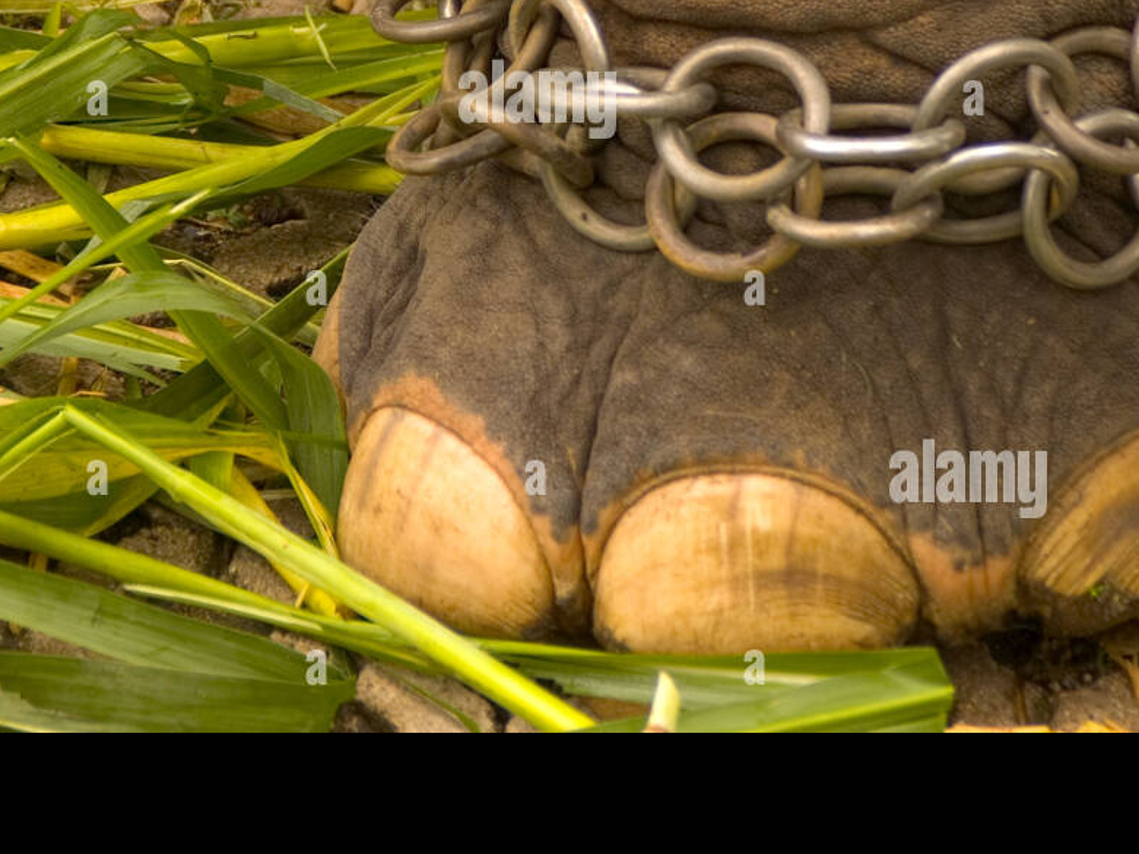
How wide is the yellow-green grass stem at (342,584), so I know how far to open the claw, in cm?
It's about 1.0 centimeters across.
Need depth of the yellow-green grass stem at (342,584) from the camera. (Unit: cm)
Maybe 108.6 centimeters.
